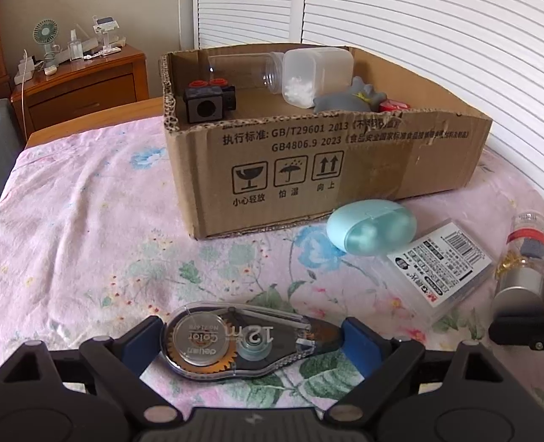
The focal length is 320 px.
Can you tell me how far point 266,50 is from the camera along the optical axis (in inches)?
13.76

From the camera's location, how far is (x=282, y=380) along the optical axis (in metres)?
0.132

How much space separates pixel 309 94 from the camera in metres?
0.318

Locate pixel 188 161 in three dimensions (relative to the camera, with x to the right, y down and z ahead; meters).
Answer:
(-0.041, -0.030, 0.152)

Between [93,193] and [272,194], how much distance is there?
0.152 m

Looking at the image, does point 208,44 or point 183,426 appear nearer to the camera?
point 183,426

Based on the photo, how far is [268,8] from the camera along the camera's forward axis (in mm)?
795

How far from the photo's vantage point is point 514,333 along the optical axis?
13.4cm

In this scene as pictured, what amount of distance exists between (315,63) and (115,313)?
287 millimetres

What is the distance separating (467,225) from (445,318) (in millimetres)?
103

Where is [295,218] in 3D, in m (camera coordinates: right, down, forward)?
(0.016, -0.001, 0.207)

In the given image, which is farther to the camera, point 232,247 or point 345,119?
point 232,247

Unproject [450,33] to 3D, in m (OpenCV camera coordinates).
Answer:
(0.316, -0.336, 0.416)

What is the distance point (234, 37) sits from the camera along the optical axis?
1019mm

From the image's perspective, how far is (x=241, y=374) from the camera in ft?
0.415

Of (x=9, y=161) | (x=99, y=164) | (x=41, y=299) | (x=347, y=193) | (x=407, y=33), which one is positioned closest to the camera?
(x=41, y=299)

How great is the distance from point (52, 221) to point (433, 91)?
363 millimetres

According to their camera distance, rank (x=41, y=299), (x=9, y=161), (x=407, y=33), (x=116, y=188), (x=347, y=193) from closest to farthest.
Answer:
(x=41, y=299), (x=347, y=193), (x=116, y=188), (x=407, y=33), (x=9, y=161)

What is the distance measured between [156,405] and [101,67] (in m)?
1.072

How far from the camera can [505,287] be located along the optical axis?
0.459 ft

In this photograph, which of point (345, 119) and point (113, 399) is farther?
point (345, 119)

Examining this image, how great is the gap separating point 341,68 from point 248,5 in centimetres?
78.3

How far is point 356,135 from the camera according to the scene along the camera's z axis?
0.583 feet
